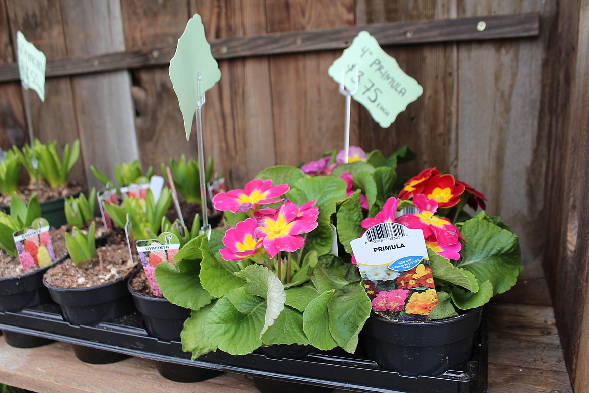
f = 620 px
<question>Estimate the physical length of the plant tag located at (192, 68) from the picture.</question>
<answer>Approximately 0.117 m</answer>
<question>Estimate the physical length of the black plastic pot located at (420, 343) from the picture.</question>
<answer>Approximately 0.093 m</answer>
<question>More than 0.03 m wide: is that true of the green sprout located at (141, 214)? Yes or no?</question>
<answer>Yes</answer>
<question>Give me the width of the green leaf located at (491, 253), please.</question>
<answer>Approximately 0.073 m</answer>
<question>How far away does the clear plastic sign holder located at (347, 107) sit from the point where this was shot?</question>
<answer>Approximately 0.721 m</answer>
